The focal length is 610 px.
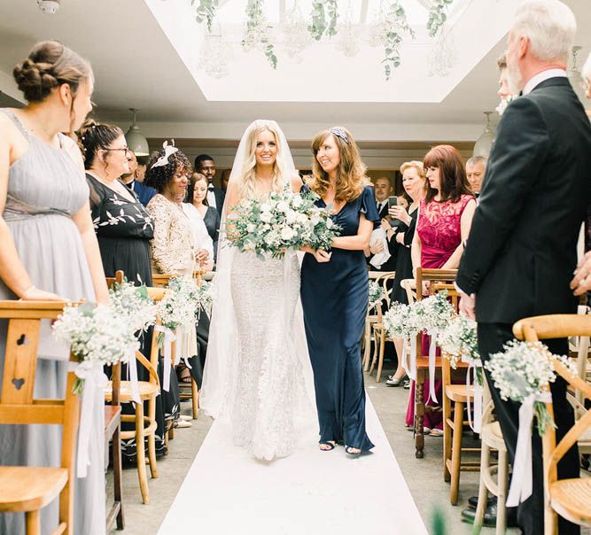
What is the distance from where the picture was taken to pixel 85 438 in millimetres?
1810

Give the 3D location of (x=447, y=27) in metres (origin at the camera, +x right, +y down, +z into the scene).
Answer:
(1.63, -2.59, 6.57)

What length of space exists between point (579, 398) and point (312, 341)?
5.29 feet

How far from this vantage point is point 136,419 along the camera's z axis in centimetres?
305

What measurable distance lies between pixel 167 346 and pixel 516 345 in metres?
2.06

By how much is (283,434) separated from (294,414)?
527mm

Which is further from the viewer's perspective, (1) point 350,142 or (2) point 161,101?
(2) point 161,101

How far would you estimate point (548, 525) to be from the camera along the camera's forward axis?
1.74m

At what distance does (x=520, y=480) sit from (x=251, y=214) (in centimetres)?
231

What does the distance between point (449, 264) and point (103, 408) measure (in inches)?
97.6

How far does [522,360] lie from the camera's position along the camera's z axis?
163 centimetres

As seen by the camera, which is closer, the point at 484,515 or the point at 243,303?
the point at 484,515

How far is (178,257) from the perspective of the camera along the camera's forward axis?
13.7 feet

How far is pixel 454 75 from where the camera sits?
720 cm

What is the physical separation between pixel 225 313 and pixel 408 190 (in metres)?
2.05

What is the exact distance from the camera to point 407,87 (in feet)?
27.0

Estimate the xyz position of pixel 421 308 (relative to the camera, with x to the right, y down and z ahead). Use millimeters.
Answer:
(713, 233, 3453)

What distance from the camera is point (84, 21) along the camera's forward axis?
5.42 m

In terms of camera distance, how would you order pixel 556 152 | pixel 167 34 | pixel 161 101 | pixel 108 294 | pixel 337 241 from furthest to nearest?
pixel 161 101 → pixel 167 34 → pixel 337 241 → pixel 108 294 → pixel 556 152

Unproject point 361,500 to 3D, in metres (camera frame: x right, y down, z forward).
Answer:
(0.34, 1.19, 3.11)

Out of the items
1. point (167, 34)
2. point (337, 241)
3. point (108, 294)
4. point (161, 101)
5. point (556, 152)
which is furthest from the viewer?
point (161, 101)

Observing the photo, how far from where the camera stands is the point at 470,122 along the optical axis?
32.5ft

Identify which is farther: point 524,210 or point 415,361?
point 415,361
